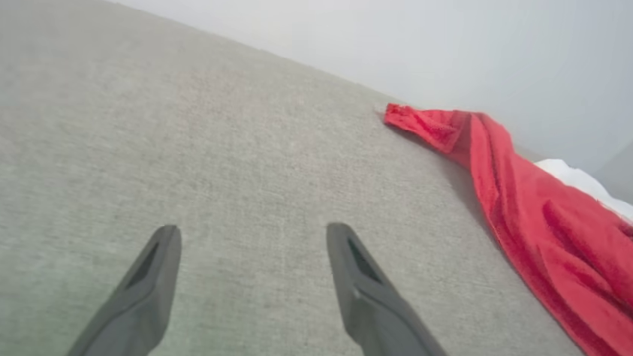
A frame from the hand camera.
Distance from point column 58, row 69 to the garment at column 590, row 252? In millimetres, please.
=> Looks like 402 millimetres.
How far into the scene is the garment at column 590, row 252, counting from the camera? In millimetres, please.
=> 294 millimetres.
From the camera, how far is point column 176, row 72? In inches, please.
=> I'd estimate 11.0 inches.
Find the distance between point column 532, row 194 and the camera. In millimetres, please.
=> About 309 millimetres.
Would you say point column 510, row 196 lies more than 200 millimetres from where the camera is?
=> yep
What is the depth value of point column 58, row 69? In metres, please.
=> Roughly 0.231 metres from the viewpoint.
